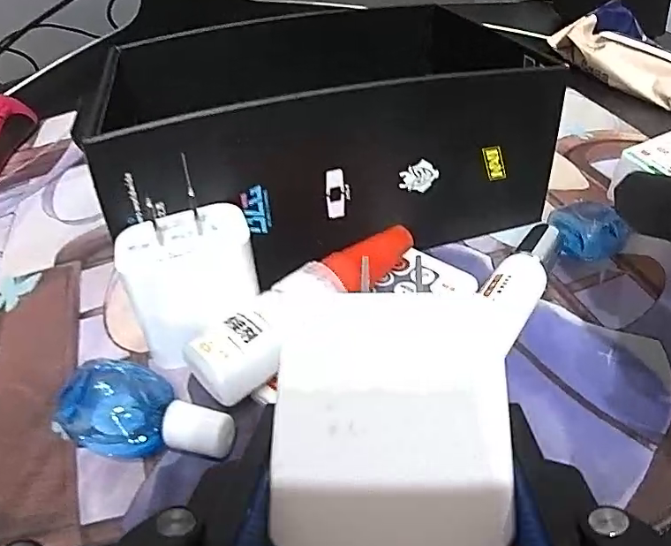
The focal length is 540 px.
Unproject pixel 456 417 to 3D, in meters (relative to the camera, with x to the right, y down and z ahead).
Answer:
(0.022, 0.027, 0.096)

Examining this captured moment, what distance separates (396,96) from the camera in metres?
0.174

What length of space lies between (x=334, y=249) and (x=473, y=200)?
0.195 feet

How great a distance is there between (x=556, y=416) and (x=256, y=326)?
0.093 m

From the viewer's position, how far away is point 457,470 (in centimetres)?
9.0

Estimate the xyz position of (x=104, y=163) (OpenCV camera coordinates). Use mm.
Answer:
(-73, -34, 157)

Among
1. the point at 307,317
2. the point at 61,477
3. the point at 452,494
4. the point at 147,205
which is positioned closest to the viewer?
the point at 452,494

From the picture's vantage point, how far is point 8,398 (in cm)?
16.5

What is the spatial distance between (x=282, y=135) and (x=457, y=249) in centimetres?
8.7

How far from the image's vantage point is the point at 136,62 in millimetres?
242

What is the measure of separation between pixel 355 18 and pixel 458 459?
9.40 inches

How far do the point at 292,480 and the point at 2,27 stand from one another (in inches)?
23.93

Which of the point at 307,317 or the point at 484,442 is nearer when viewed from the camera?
the point at 484,442

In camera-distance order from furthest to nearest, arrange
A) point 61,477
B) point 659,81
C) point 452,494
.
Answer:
point 659,81
point 61,477
point 452,494

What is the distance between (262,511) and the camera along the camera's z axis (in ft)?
0.290

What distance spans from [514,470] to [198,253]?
106 millimetres

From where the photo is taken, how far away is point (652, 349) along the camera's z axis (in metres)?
0.167

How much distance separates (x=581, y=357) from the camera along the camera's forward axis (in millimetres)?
167

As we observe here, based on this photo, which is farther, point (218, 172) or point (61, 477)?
point (218, 172)

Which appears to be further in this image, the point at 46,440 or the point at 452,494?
the point at 46,440

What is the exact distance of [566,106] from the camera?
0.331 metres

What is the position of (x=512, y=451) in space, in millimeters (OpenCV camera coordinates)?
(33, 34, 94)

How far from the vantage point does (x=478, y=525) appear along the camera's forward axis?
85mm
